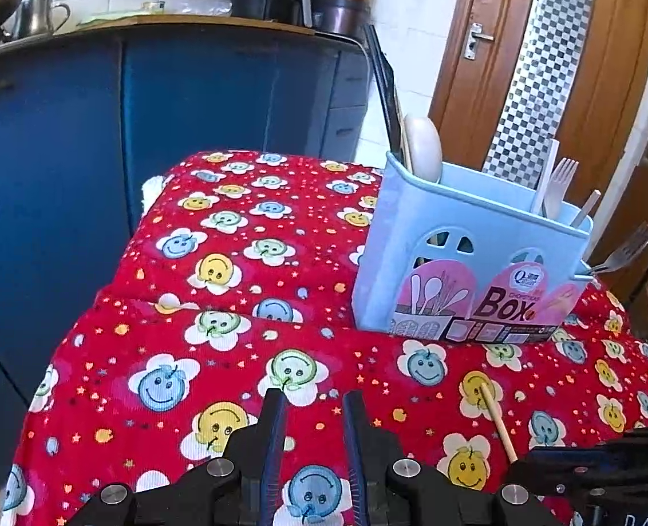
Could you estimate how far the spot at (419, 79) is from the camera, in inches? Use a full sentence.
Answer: The spot at (419, 79) lies at roughly 54.4 in from the camera.
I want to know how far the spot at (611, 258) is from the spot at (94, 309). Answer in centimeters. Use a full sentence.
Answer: Taking depth into account, the spot at (611, 258) and the spot at (94, 309) are 39.0 cm apart.
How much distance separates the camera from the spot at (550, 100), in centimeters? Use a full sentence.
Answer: The camera is separated from the spot at (550, 100) by 115.5 cm.
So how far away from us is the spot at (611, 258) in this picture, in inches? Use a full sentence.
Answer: The depth of the spot at (611, 258) is 8.7 in.
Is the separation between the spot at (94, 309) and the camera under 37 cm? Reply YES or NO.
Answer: YES
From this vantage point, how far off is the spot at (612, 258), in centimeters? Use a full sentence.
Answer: The spot at (612, 258) is at a depth of 22.0 cm.
